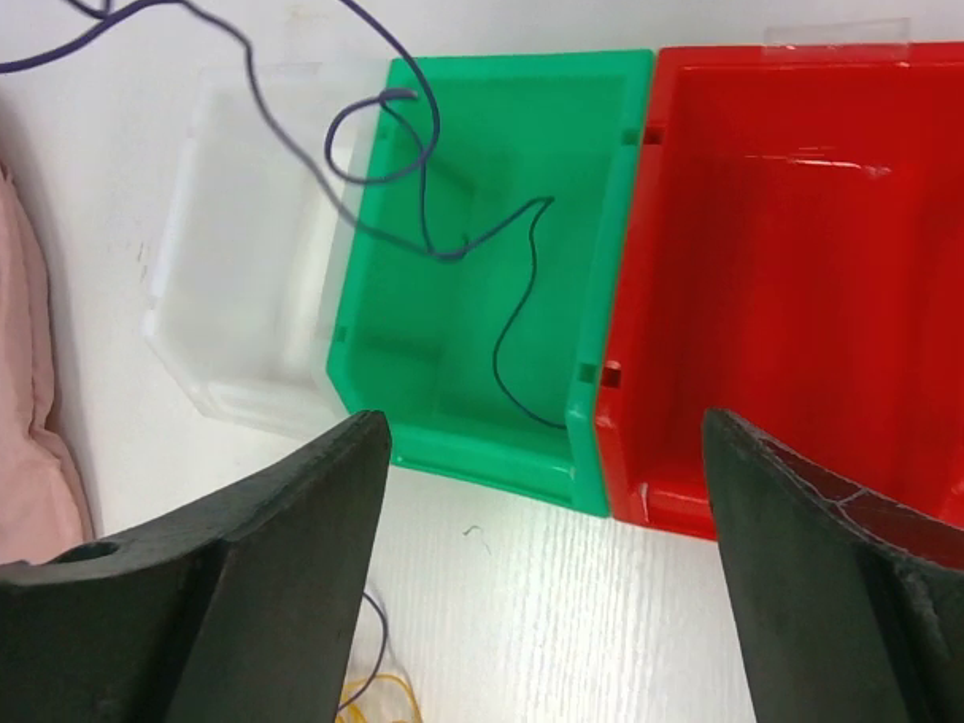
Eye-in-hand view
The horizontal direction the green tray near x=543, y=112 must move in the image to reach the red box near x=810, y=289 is right.
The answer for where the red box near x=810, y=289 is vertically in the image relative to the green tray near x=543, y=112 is down.
